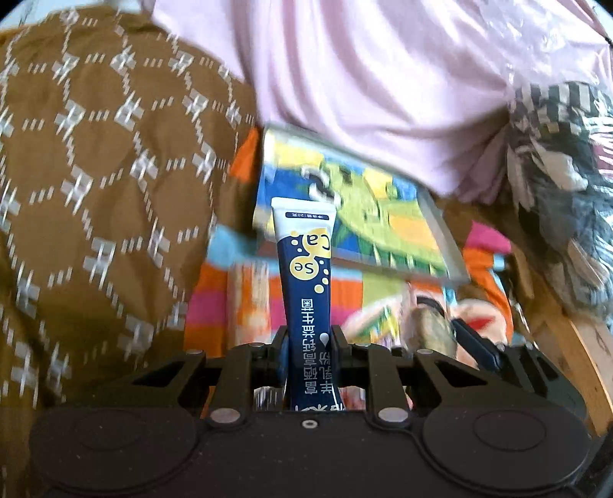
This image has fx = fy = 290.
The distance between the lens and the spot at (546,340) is 0.47 meters.
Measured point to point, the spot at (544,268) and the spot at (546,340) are 0.16 meters apart.
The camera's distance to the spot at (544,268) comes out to 0.47 meters.
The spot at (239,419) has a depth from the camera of 0.06 meters.
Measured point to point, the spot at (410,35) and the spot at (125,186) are 0.53 meters apart.
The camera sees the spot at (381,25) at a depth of 0.36 meters.
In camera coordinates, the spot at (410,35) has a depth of 0.38 meters.
